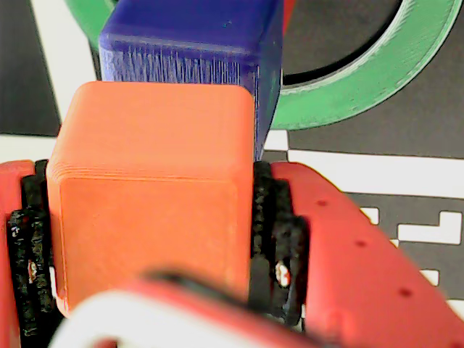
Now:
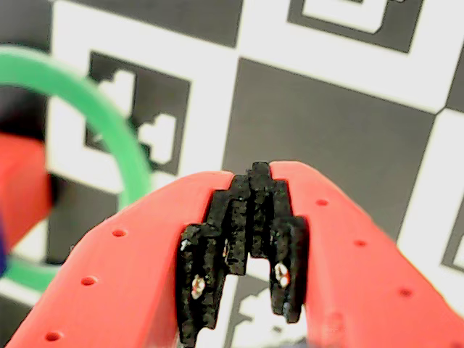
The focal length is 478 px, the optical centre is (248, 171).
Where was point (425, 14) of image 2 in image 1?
out of view
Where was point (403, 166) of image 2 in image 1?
out of view
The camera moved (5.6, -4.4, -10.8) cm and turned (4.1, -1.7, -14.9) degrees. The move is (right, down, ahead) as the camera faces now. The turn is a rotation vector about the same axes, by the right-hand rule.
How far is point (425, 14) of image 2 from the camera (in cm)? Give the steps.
Match in image 1: out of view, so can't triangulate
Depth ≈ 14.2 cm
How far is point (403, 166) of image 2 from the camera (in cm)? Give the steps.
Match in image 1: out of view, so can't triangulate
Depth ≈ 16.1 cm
